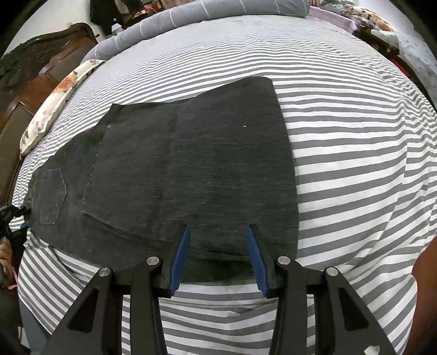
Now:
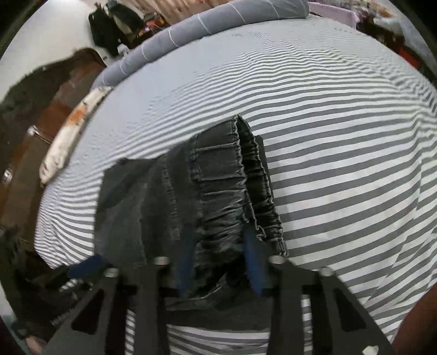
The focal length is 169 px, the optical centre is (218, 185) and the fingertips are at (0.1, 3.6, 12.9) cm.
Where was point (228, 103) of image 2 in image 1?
[230, 68]
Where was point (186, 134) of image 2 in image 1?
[189, 91]
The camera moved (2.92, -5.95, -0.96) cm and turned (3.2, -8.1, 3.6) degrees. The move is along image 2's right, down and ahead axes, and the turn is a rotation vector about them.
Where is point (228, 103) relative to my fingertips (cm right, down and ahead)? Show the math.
In image 1: (230, 68)
Lens distortion: too large to triangulate
Estimated depth ≈ 27.7 cm
Right of the camera ≈ 1.9 cm
Down from the camera ≈ -14.7 cm
From the fingertips = (right, down, depth) - fingertips = (1.9, -14.7, 27.7) - (0.1, 3.6, 12.9) = (1.8, -18.3, 14.8) cm
If I closed now, would that point be between the fingertips? no
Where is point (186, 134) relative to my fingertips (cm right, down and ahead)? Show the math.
In image 1: (189, 91)
Lens distortion: too large to triangulate
Estimated depth ≈ 27.4 cm
Right of the camera ≈ -5.3 cm
Down from the camera ≈ -8.6 cm
From the fingertips = (right, down, depth) - fingertips = (-5.3, -8.6, 27.4) - (0.1, 3.6, 12.9) = (-5.4, -12.2, 14.5) cm
If I closed now, would that point be between the fingertips? no
